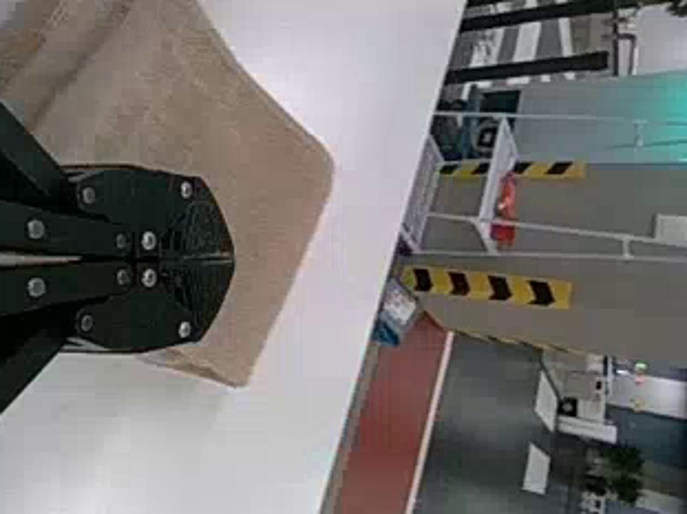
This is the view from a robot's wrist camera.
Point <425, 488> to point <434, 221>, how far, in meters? 1.756 meters
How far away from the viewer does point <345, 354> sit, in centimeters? 47.3 centimeters
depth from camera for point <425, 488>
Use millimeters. 2976 millimeters
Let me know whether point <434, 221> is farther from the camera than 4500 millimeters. nope
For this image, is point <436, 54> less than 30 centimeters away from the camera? nope
